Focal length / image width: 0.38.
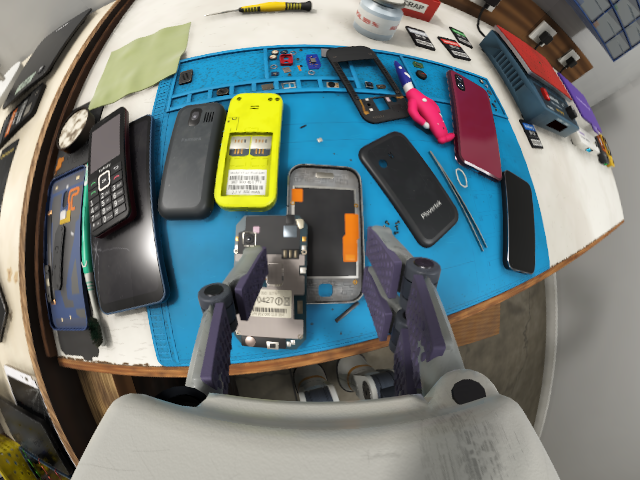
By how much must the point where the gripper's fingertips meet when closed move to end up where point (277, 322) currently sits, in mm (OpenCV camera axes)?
(-27, 38, 27)

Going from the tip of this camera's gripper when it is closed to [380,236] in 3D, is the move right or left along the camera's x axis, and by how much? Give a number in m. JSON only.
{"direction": "right", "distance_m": 0.033}

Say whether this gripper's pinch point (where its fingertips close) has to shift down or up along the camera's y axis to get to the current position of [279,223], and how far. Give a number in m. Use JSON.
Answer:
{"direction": "up", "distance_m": 0.030}

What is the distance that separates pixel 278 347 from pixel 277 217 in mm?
90

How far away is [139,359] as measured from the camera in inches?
5.58

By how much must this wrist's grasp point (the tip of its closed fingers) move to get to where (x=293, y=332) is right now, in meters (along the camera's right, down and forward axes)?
(-0.016, 0.044, 0.026)

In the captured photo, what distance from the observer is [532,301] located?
1114 mm

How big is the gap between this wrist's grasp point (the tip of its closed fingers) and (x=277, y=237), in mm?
49

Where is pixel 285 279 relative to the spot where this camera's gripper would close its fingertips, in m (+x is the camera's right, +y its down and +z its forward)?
(-0.021, 0.008, 0.031)

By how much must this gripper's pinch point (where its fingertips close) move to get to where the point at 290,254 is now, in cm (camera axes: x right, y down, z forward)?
(-1.8, -0.8, 3.3)

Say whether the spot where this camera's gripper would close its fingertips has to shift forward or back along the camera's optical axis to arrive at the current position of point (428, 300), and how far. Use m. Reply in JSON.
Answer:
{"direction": "back", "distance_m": 0.062}

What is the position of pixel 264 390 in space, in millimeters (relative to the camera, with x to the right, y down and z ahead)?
(-224, 607, 828)

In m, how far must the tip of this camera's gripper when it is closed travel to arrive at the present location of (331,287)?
0.048

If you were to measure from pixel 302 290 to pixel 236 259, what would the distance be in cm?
5.1

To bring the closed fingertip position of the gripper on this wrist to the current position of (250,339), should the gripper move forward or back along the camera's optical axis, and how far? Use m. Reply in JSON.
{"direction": "forward", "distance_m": 0.024}

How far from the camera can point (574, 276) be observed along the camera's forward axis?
0.914 m

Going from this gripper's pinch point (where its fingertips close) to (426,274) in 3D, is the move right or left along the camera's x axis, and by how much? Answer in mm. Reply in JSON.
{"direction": "right", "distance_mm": 41}

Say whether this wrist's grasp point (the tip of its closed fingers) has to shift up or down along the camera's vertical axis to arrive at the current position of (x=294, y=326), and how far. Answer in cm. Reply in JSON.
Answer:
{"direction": "down", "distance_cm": 4.0}

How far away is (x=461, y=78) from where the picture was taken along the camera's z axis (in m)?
0.225

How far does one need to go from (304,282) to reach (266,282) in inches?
1.02
